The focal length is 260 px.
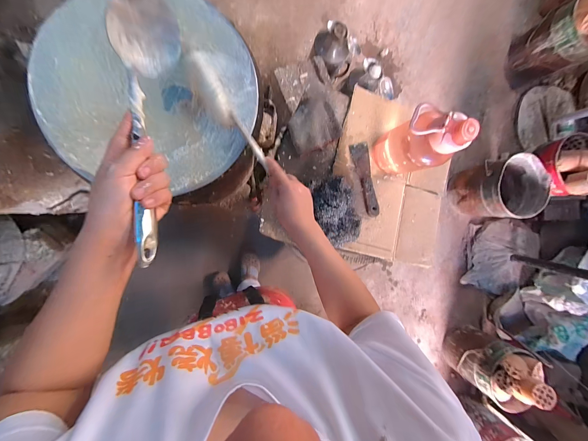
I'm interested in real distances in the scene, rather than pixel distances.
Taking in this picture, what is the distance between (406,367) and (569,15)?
2.107 m

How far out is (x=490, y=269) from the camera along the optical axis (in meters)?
1.509

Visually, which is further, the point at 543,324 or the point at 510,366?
the point at 543,324

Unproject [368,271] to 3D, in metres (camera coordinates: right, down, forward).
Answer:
(0.410, 0.282, 1.451)

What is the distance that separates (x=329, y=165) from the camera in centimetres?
64.0

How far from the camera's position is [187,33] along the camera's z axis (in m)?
0.476

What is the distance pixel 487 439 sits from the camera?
1.293 m

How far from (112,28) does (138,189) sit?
214 millimetres

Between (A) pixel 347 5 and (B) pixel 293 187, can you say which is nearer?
(B) pixel 293 187

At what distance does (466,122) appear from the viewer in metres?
0.448

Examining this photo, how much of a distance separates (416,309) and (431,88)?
1.276 metres

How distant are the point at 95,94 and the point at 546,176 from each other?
1783 millimetres

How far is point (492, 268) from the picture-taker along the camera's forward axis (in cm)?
151.3

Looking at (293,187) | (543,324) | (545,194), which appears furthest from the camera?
(543,324)

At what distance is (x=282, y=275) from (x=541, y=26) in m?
1.990

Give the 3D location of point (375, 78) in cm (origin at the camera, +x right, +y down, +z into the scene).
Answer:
(32.5, -56.6, 104.7)

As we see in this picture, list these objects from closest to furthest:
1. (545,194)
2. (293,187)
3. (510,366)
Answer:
(293,187), (510,366), (545,194)

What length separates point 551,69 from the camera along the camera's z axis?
1532mm

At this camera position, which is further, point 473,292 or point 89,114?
point 473,292

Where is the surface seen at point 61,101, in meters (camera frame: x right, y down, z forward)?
(-0.395, -0.204, 0.449)

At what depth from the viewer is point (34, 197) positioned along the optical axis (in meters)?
0.618

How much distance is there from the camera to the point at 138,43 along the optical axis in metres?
0.355

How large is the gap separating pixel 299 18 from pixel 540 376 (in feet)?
6.845
